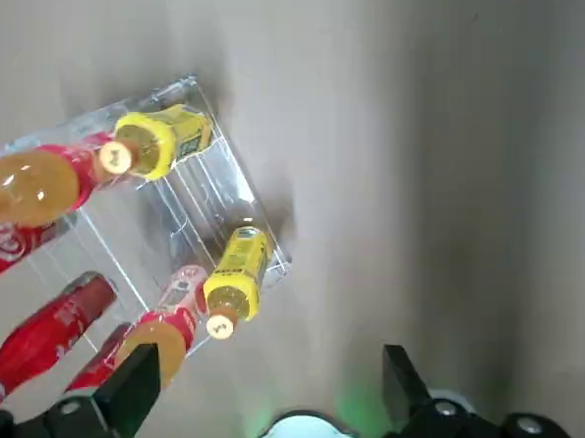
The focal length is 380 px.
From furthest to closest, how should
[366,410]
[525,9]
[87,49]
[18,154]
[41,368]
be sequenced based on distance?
[366,410] > [87,49] > [525,9] > [41,368] > [18,154]

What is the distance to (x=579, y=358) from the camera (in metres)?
0.625

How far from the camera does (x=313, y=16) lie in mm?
485

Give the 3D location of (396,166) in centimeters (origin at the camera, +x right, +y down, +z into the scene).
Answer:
(14.8, -7.4, 54.1)

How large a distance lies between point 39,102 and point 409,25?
1.708ft

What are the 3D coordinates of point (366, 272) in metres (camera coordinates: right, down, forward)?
(0.116, 0.085, 0.601)

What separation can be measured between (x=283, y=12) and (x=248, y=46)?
0.202 feet

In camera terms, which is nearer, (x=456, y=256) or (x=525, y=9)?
(x=525, y=9)

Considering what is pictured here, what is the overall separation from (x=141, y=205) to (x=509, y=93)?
0.547 m

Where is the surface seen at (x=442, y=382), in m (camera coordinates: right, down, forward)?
(0.266, 0.290, 0.663)

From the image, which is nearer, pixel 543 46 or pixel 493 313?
pixel 543 46

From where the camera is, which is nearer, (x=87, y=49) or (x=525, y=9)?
(x=525, y=9)

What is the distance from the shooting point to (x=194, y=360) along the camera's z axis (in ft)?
2.260

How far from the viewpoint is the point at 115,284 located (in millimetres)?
462

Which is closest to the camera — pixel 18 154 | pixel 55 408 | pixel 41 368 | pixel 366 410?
pixel 55 408

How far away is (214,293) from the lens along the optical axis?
0.426 metres

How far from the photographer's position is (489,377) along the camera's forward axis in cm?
65.2

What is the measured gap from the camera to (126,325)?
1.564 feet

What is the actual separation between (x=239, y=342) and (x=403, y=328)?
283 millimetres

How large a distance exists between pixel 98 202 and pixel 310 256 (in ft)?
1.122

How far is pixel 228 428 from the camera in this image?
74.1cm

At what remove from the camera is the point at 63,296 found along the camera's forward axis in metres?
0.411

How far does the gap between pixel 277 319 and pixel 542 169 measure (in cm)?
45.9
